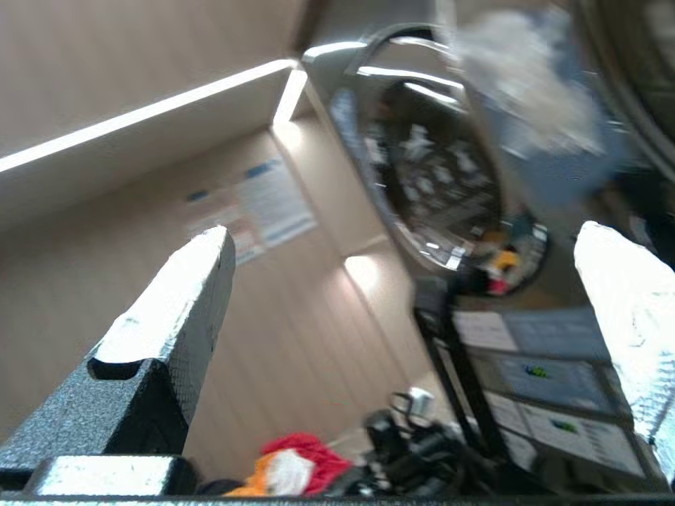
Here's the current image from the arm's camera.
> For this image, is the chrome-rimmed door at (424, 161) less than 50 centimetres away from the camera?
No.
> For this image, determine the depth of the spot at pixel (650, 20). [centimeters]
47.7 centimetres.
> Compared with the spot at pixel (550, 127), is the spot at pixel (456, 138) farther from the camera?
Yes.
